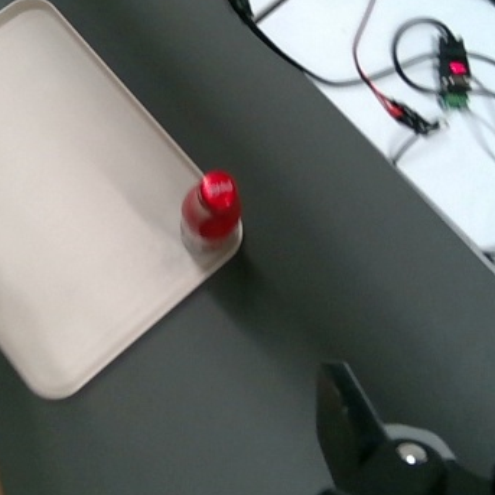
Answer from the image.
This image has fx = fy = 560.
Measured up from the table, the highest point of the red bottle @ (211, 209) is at 18 cm.
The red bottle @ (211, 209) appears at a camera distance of 43 cm.
